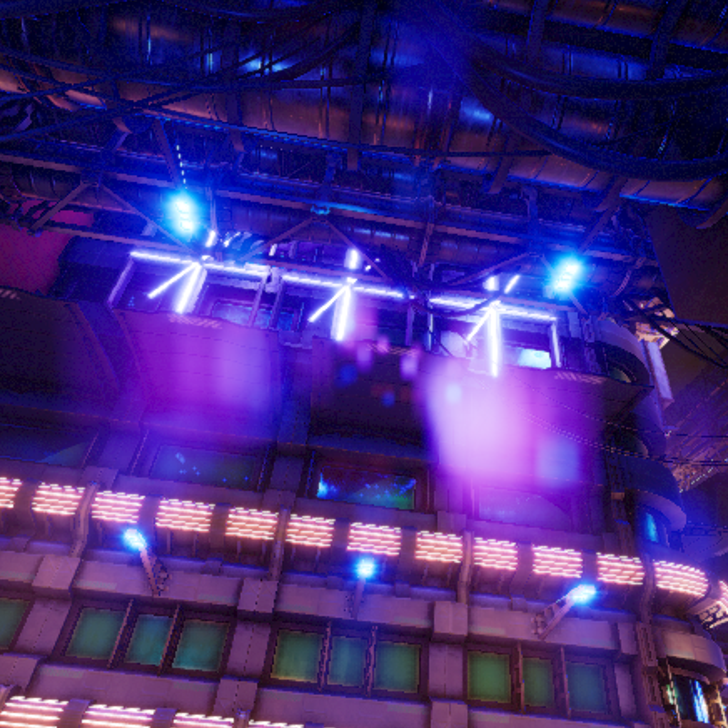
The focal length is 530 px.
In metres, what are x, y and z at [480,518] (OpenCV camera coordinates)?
(3.60, 4.72, 16.25)

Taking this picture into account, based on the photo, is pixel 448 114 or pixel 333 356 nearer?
pixel 448 114

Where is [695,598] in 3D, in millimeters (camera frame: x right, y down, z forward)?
(9460, 6668, 14792)

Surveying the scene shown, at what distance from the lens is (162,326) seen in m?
14.0

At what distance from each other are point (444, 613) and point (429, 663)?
1.26 m

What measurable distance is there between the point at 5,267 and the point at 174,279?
4.89 meters

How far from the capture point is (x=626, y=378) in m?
21.1

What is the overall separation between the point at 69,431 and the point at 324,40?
586 inches

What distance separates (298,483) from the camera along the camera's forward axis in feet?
53.5

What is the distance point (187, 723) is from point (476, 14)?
14.5 m

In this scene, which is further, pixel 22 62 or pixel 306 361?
pixel 306 361

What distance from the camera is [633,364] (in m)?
20.9

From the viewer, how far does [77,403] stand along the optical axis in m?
16.8

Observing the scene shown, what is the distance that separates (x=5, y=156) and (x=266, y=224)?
18.6 feet

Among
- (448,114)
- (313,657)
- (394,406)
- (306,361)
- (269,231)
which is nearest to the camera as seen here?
(448,114)

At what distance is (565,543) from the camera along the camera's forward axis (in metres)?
15.5

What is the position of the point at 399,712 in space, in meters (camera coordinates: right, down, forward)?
(0.89, 8.23, 12.78)

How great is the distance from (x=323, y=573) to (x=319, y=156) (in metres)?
11.2

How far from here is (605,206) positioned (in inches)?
280

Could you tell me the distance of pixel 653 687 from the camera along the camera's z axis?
1332 centimetres

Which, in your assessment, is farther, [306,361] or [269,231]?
[306,361]

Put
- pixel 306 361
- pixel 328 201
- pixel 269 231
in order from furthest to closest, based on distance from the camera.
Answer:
pixel 306 361, pixel 269 231, pixel 328 201

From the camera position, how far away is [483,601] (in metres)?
14.6
